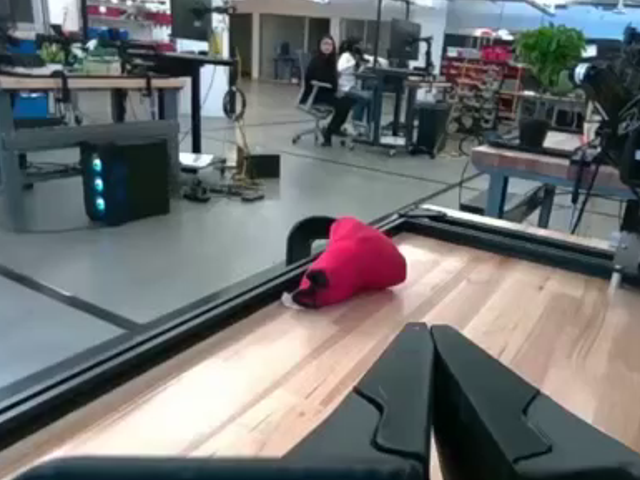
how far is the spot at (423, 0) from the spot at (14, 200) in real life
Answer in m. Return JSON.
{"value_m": 3.74}
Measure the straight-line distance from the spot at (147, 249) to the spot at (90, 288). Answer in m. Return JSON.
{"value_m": 0.56}
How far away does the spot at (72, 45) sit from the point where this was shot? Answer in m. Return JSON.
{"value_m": 3.71}
